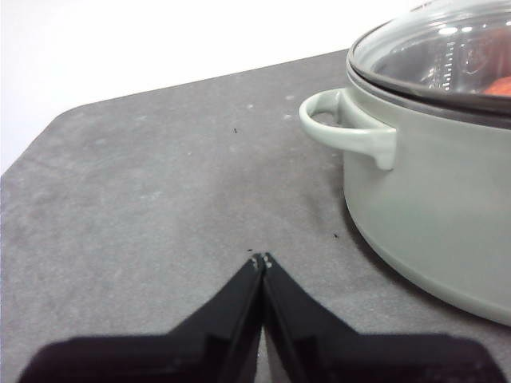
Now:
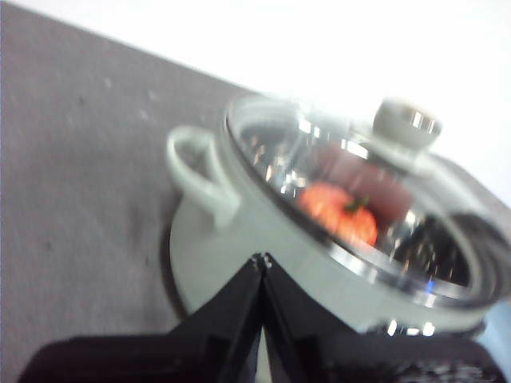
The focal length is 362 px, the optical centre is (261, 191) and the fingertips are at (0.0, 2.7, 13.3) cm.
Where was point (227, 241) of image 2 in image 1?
[401, 178]
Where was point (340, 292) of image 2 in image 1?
out of view
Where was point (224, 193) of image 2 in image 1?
[377, 131]
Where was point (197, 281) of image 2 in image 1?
[389, 234]
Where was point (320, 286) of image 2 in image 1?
out of view
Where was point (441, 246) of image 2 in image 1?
out of view
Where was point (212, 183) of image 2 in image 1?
[360, 128]
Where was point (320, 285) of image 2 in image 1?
out of view
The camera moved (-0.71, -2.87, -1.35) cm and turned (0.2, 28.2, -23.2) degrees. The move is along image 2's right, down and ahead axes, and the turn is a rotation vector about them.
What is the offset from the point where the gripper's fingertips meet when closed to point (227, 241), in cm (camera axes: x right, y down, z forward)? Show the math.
In image 1: (401, 178)
Lens distortion: small
Without the rotation = (401, 178) rotated by (-0.2, -28.2, 23.2) degrees = (215, 198)
Disparity in y = 198 - 241 = -43 px
Pixels from centre = 198 - 191 = 7 px
Depth = (focal length * move down - pixels from centre * move ahead) / disparity = (362 * (-2.87) - 7 * (-1.35)) / (-43) = (-1038.94 - (-9.45)) / (-43) = -1029.49 / (-43) = 23.9 cm
Right of the camera = (x - centre x) * depth / focal length = (227 - 261) * 23.9 / 362 = -2.2 cm
Down from the camera = (y - centre y) * depth / focal length = (241 - 191) * 23.9 / 362 = 3.3 cm
From the fingertips = (right, down, depth) - fingertips = (-2.2, 3.3, 23.9) - (0.0, 2.7, 13.3) = (-2.2, 0.6, 10.6) cm
Between the fingers? no
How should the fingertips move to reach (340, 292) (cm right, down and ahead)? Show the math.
In image 1: out of view, so can't triangulate
Depth by eye ~ 20.1 cm
Right of the camera = (x - centre x) * depth / focal length = (340 - 261) * 20.1 / 362 = 4.4 cm
Down from the camera = (y - centre y) * depth / focal length = (292 - 191) * 20.1 / 362 = 5.6 cm
From the fingertips = (right, down, depth) - fingertips = (4.4, 5.6, 20.1) - (0.0, 2.7, 13.3) = (4.4, 2.9, 6.8) cm
Between the fingers? no
